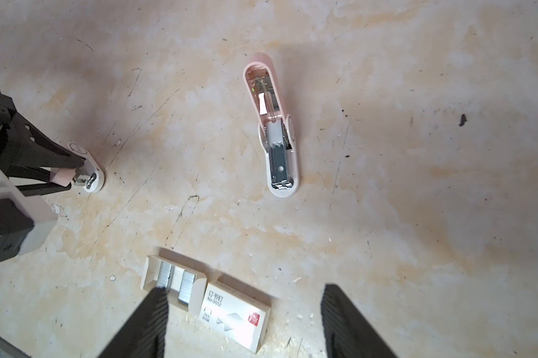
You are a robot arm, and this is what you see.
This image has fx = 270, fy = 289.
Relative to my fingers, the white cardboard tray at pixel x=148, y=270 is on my left.
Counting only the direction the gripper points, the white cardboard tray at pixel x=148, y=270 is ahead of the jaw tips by 4.8 inches.
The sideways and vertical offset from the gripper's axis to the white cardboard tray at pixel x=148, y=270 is 3.4 inches to the left and 4.9 inches down.
